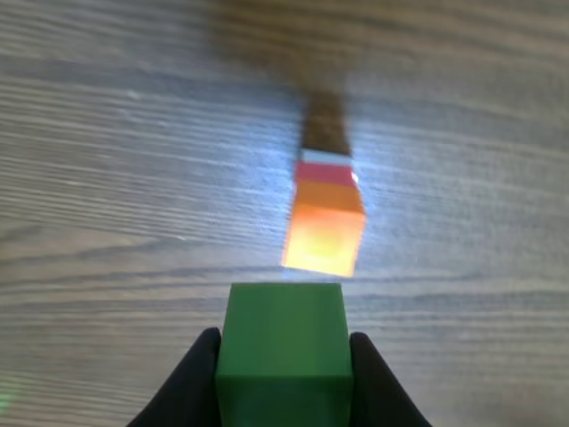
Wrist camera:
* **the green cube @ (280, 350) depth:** 85 mm
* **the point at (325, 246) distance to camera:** 163 mm
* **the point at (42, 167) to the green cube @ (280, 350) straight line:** 205 mm
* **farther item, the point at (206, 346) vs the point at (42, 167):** the point at (42, 167)
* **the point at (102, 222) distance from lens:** 246 mm
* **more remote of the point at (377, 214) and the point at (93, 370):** the point at (93, 370)
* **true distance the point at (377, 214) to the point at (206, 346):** 162 mm
